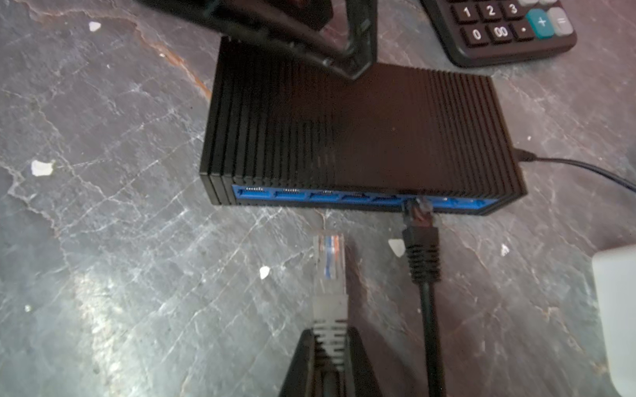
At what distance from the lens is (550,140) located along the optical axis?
0.17 m

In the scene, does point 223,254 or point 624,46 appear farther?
point 624,46

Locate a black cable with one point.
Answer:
[421, 251]

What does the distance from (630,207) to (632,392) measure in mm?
106

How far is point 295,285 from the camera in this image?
0.373 ft

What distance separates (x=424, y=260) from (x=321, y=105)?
0.08 m

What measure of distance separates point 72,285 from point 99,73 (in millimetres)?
97

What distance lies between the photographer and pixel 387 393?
105mm

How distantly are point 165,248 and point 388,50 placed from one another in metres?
0.17

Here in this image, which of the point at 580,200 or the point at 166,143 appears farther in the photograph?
the point at 580,200

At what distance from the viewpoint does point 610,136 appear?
0.594 feet

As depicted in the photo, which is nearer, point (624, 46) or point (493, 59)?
point (493, 59)

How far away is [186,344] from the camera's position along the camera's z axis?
101mm

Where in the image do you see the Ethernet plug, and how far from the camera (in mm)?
(328, 263), 96 mm

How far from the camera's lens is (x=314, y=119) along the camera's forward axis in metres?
0.11

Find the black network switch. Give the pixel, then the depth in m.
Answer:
(360, 129), 0.115 m

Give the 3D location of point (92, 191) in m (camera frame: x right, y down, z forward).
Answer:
(-0.095, -0.003, 0.114)

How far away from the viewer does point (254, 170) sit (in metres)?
0.10

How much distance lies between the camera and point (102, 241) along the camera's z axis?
0.11 meters

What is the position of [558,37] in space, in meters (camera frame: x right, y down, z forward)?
(0.181, -0.113, 0.190)
